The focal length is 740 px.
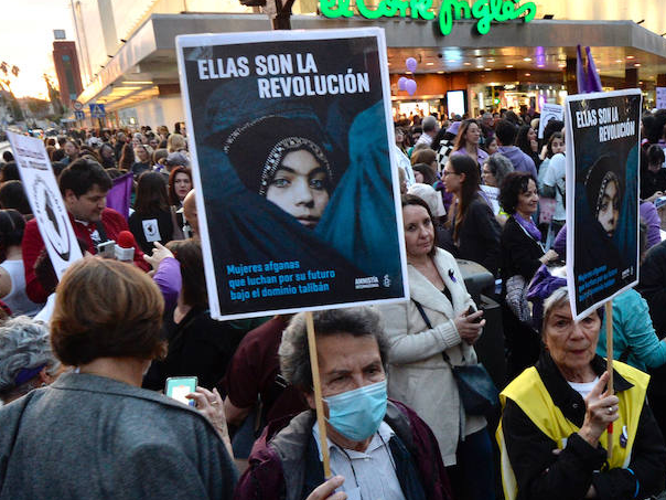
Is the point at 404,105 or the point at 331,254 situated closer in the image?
the point at 331,254

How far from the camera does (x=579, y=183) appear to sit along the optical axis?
2.23 m

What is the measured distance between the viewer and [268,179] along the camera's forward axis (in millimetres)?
2027

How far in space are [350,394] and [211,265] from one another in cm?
51

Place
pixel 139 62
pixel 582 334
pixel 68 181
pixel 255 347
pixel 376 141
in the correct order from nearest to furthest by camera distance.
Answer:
1. pixel 376 141
2. pixel 582 334
3. pixel 255 347
4. pixel 68 181
5. pixel 139 62

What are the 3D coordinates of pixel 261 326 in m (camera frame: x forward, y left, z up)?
(3.35, 0.29, -0.34)

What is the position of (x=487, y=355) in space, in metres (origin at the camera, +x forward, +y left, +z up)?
(4.47, -0.96, -0.66)

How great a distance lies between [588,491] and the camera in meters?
2.17

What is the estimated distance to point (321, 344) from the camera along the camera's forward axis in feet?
7.12

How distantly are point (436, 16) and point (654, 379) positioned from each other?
96.6 ft

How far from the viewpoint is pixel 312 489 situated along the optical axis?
2.02 metres

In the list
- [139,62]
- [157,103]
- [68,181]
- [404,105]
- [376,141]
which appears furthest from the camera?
[157,103]

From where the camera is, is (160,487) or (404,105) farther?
(404,105)

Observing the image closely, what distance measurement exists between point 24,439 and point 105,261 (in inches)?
21.2

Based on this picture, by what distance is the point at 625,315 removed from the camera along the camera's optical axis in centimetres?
349

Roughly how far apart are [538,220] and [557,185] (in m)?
0.43

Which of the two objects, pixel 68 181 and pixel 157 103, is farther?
pixel 157 103

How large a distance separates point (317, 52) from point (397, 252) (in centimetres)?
55

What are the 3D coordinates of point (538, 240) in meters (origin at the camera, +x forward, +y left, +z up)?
(5.33, -1.53, 0.08)

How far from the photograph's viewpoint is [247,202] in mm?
2025

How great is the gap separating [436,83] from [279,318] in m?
39.3

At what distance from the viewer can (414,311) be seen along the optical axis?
3808 mm

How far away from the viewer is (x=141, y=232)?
7.77 metres
